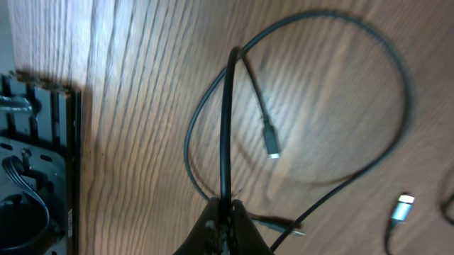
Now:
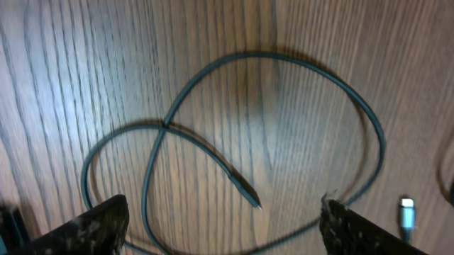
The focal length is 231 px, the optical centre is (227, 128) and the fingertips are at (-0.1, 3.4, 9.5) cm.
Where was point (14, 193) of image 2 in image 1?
[83, 77]
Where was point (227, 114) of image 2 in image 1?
[293, 68]
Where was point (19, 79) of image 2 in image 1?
out of view
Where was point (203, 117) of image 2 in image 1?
[272, 63]
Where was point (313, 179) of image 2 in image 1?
[340, 152]
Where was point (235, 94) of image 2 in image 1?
[309, 53]
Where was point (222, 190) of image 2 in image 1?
[259, 136]
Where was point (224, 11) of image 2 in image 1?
out of view
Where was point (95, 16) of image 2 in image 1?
out of view
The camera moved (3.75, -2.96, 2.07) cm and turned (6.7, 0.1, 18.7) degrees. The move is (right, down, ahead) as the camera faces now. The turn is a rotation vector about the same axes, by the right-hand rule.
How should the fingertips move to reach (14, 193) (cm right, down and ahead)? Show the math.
Same point in image 1: (83, 77)
Lens distortion: small
Without the rotation = (83, 77) rotated by (-6.7, -0.1, -18.7) degrees = (79, 152)
Parallax in x = 79 - 14 = 65 px
Pixels from centre = 79 - 227 = -148 px
Depth = (focal length × move right - pixels from centre × move ahead) / parallax = (231 × 3.75 - (-148) × 2.07) / 65 = (866.25 - (-306.36)) / 65 = 1172.61 / 65 = 18.0 cm
Right of the camera ≈ -16.8 cm
Down from the camera ≈ 5.2 cm
Offset = (right, down, depth) - fingertips = (-16.8, 5.2, 18.0) - (-0.1, 3.4, 9.5) = (-16.7, 1.8, 8.5) cm
Between the fingers? no
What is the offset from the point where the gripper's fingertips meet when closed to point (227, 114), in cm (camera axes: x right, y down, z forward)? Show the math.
Same point in image 1: (293, 68)
Lens distortion: small
Without the rotation = (293, 68) rotated by (-6.7, -0.1, -18.7) degrees = (273, 78)
Parallax in x = 273 - 227 = 46 px
Pixels from centre = 273 - 227 = 46 px
Depth = (focal length × move right - pixels from centre × move ahead) / parallax = (231 × 3.75 - 46 × 2.07) / 46 = (866.25 - 95.22) / 46 = 771.03 / 46 = 16.8 cm
Right of the camera = (x - centre x) × depth / focal length = (227 - 227) × 16.8 / 231 = 0.0 cm
Down from the camera = (y - centre y) × depth / focal length = (114 - 128) × 16.8 / 231 = -1.0 cm
Offset = (right, down, depth) - fingertips = (0.0, -1.0, 16.8) - (-0.1, 3.4, 9.5) = (0.1, -4.4, 7.3) cm
Between the fingers? no
